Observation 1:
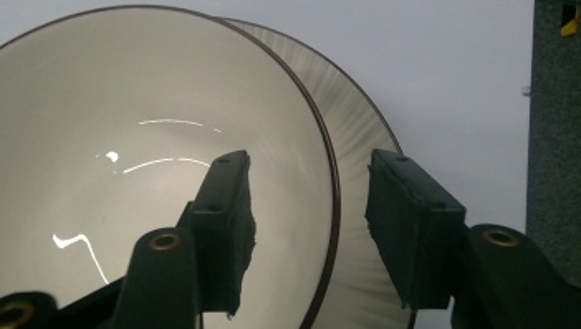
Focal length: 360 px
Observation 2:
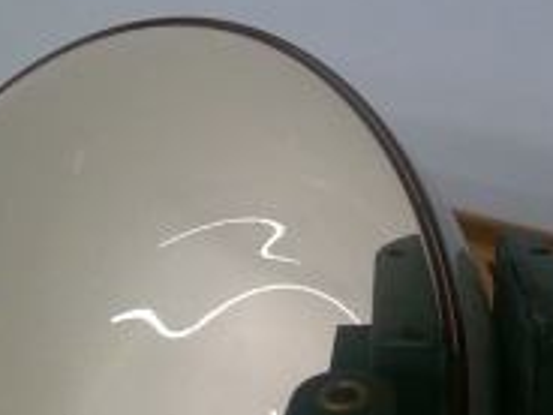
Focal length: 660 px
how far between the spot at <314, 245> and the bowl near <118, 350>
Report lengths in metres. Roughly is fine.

It comes to 0.06 m.

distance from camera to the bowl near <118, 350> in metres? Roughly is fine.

0.16 m or so.

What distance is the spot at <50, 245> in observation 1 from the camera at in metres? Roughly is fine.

The camera is 0.16 m from the spot at <50, 245> in observation 1.

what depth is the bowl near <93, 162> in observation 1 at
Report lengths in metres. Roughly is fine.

About 0.16 m from the camera.

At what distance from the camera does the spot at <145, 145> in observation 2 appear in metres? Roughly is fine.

Its depth is about 0.13 m.

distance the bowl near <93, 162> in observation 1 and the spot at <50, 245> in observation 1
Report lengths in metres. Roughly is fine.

About 0.04 m apart.

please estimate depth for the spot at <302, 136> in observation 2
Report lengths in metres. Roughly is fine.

It's 0.11 m away.

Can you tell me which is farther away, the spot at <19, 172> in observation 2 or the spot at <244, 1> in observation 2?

That would be the spot at <244, 1> in observation 2.

